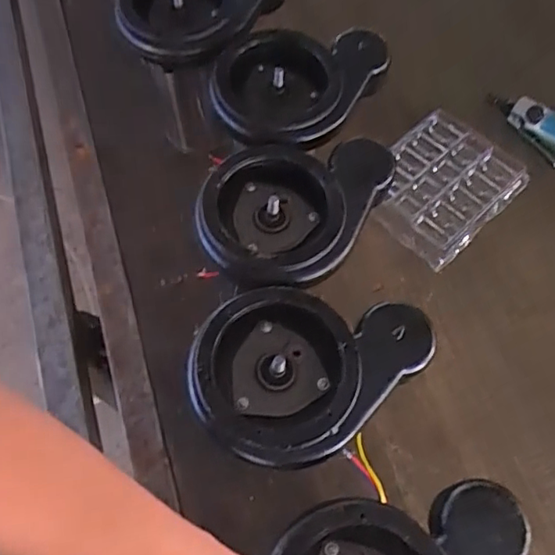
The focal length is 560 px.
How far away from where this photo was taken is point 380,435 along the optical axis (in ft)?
1.73

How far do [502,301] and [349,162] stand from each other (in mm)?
263

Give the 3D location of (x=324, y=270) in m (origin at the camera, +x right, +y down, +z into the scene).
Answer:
(0.036, -0.005, 0.425)

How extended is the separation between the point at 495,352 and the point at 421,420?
116mm

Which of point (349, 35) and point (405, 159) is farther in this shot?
point (405, 159)

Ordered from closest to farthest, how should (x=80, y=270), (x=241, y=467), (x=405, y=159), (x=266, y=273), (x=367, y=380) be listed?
(x=367, y=380)
(x=266, y=273)
(x=241, y=467)
(x=405, y=159)
(x=80, y=270)

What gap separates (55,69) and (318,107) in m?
0.55

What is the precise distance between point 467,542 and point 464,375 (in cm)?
25.2

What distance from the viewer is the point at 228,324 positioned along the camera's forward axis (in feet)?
1.28

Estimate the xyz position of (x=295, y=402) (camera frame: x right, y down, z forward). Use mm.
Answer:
(13, 87, 389)

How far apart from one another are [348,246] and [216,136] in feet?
0.91

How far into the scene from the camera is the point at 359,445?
511 mm

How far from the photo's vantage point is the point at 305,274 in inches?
16.56

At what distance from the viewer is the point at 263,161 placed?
0.46 metres

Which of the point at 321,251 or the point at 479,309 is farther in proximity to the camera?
the point at 479,309

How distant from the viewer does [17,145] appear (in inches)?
28.75

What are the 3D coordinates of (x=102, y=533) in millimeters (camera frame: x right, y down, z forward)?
(-82, 119, 262)

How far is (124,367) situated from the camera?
0.54 metres

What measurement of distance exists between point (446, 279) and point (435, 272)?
0.01 m

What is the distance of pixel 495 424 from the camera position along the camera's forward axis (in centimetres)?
55.3

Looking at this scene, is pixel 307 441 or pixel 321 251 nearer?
pixel 307 441

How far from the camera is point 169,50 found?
1.682ft

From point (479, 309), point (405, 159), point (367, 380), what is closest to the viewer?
point (367, 380)
